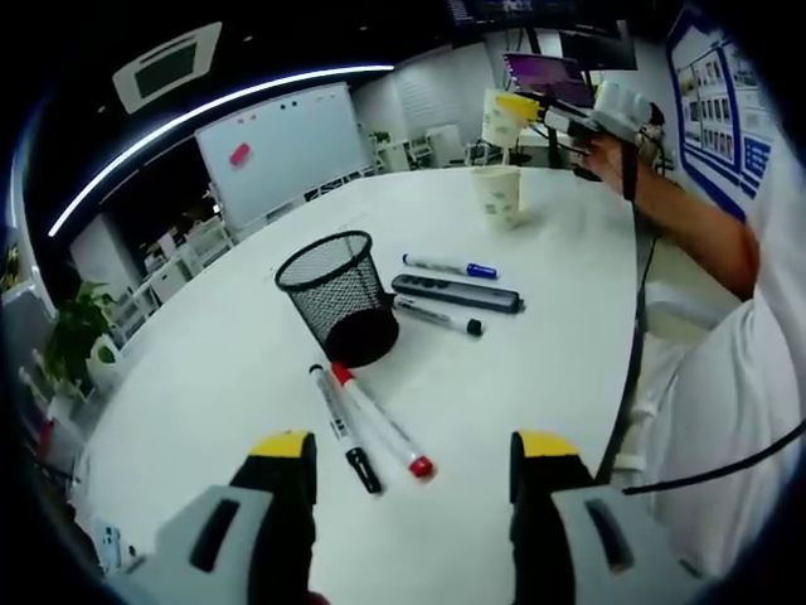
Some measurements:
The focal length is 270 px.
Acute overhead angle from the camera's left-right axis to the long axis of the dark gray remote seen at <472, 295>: 33 deg
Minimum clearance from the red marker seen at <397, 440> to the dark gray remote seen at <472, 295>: 11.4 centimeters
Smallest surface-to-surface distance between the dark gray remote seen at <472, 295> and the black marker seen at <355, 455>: 12.3 centimeters
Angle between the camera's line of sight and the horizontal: 35 deg
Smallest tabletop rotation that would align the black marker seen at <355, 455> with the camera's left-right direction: 60 deg
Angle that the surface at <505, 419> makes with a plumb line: 90 deg
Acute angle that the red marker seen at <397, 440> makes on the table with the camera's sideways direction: 53 deg
